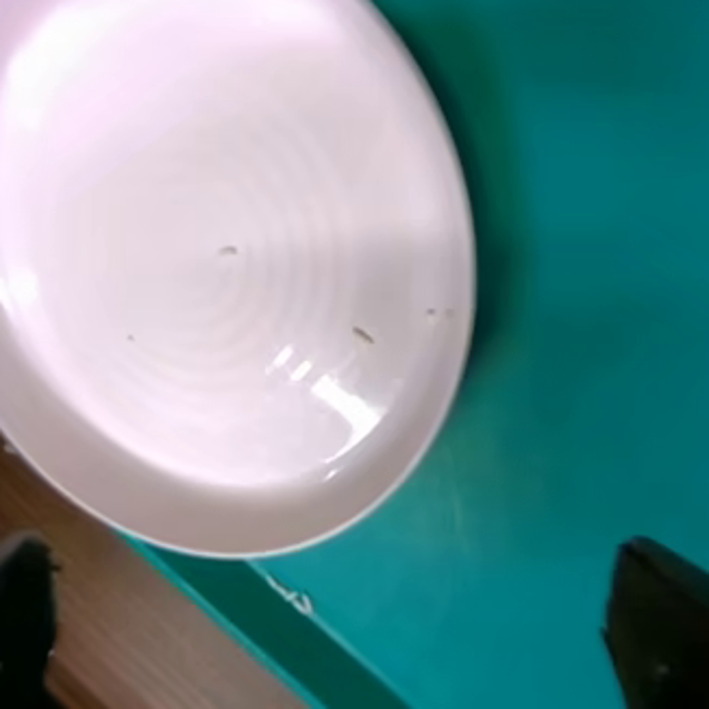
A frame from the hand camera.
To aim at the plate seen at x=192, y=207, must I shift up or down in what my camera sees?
up
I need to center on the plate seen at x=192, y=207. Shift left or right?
left
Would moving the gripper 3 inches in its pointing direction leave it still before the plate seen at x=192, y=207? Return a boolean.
true
